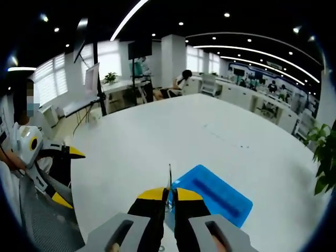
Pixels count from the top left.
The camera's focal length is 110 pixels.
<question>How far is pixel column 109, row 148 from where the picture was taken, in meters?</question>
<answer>It's roughly 0.368 m from the lens.</answer>
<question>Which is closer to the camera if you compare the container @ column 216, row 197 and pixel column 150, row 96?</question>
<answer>The nearer one is the container @ column 216, row 197.</answer>
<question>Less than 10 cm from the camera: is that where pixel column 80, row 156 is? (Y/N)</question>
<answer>N</answer>
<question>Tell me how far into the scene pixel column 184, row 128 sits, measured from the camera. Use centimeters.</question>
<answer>Maybe 48.9 cm.</answer>
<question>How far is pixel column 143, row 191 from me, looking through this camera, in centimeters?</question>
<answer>The depth is 24.2 cm.</answer>
